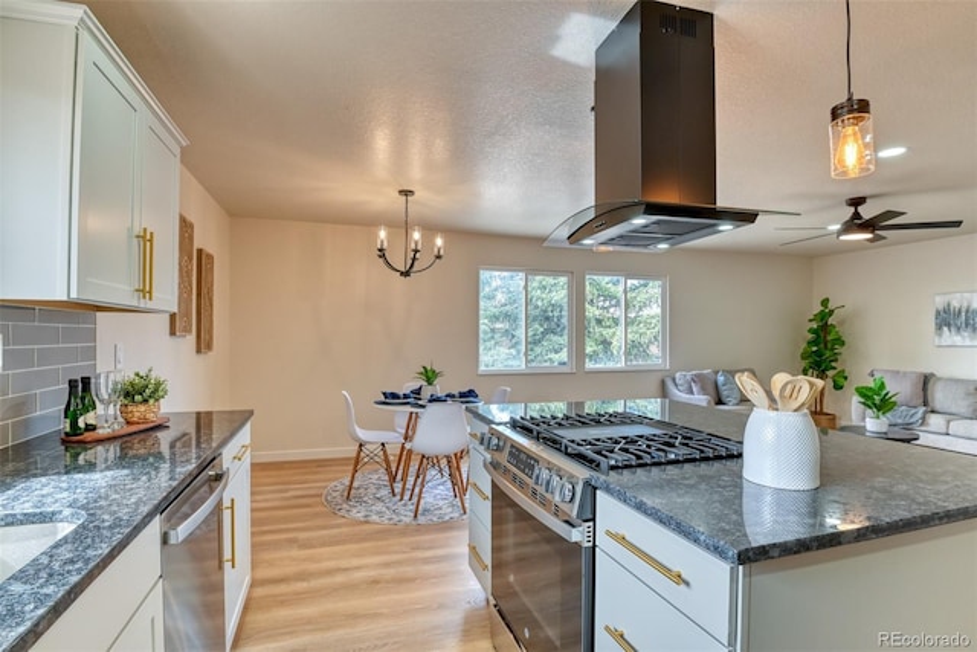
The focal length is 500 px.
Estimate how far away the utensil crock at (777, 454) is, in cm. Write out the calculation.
Opposite edges: (781, 410), (781, 489)
Real size ≈ 19.9 cm
Apparent size = 489 - 410 = 79 px
Distance = focal length * real size / apparent size = 500 * 19.9 / 79 = 125.9 cm
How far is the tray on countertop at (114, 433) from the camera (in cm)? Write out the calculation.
Opposite edges: (61, 442), (170, 421)
Real size ≈ 40.5 cm
Apparent size = sqrt((170 - 61)^2 + (442 - 421)^2) = 111 px
Distance = focal length * real size / apparent size = 500 * 40.5 / 111 = 182.4 cm
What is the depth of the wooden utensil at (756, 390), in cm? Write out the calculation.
Opposite edges: (739, 371), (766, 409)
Real size ≈ 13.1 cm
Apparent size = sqrt((766 - 739)^2 + (409 - 371)^2) = 47 px
Distance = focal length * real size / apparent size = 500 * 13.1 / 47 = 139.4 cm
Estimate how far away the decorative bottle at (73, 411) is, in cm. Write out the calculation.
Opposite edges: (74, 378), (73, 436)
Real size ≈ 20.9 cm
Apparent size = sqrt((74 - 73)^2 + (436 - 378)^2) = 58 px
Distance = focal length * real size / apparent size = 500 * 20.9 / 58 = 180.2 cm
